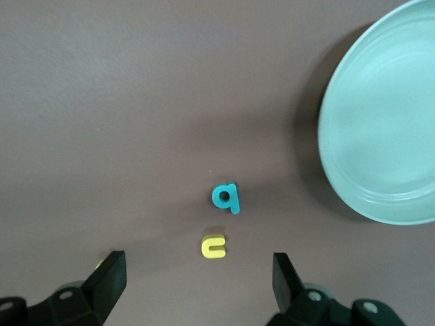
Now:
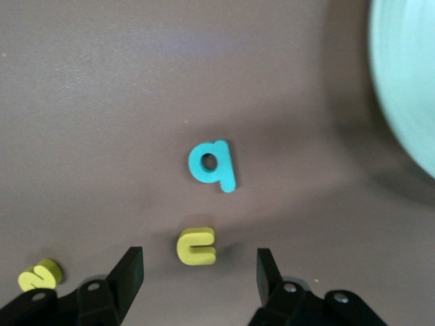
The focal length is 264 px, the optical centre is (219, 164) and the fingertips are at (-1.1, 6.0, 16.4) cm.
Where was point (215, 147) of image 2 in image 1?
[228, 188]
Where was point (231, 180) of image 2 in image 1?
[237, 207]
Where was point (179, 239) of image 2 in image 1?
[202, 241]
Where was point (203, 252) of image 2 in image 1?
[217, 250]
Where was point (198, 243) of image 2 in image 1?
[214, 244]
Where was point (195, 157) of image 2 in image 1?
[216, 193]
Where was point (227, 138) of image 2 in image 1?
[235, 181]
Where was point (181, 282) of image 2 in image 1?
[203, 269]
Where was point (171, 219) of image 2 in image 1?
[198, 229]
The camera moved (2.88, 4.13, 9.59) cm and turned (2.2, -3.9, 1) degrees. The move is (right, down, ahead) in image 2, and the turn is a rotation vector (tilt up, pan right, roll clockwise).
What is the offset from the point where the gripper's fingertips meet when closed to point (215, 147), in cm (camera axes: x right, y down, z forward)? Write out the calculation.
Match in image 1: (228, 188)
Lens distortion: small
Corrected for the turn = (228, 188) rotated by (-2.2, 3.9, -1) degrees = (247, 198)
Shift in y = 198 - 147 = 51 px
Pixels from centre = 198 - 164 = 34 px
Depth = (focal length × move down - pixels from centre × move ahead) / shift = (264 × 4.13 - 34 × 9.59) / 51 = (1090.32 - 326.06) / 51 = 764.26 / 51 = 15.0 cm
Right of the camera = (x - centre x) × depth / focal length = (215 - 219) × 15.0 / 264 = -0.2 cm
Down from the camera = (y - centre y) × depth / focal length = (147 - 164) × 15.0 / 264 = -1.0 cm
From the fingertips = (right, down, depth) - fingertips = (-0.2, -1.0, 15.0) - (-1.1, 6.0, 16.4) = (0.9, -7.0, -1.4) cm
Between the fingers? no
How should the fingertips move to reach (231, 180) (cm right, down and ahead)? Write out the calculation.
Match in image 1: (237, 207)
Lens distortion: small
Corrected for the turn = (237, 207) rotated by (-2.2, 3.9, -1) degrees = (256, 217)
Shift in y = 217 - 180 = 37 px
Pixels from centre = 217 - 164 = 53 px
Depth = (focal length × move down - pixels from centre × move ahead) / shift = (264 × 4.13 - 53 × 9.59) / 37 = (1090.32 - 508.27) / 37 = 582.05 / 37 = 15.7 cm
Right of the camera = (x - centre x) × depth / focal length = (231 - 219) × 15.7 / 264 = 0.7 cm
Down from the camera = (y - centre y) × depth / focal length = (180 - 164) × 15.7 / 264 = 1.0 cm
From the fingertips = (right, down, depth) - fingertips = (0.7, 1.0, 15.7) - (-1.1, 6.0, 16.4) = (1.8, -5.0, -0.7) cm
Between the fingers? no
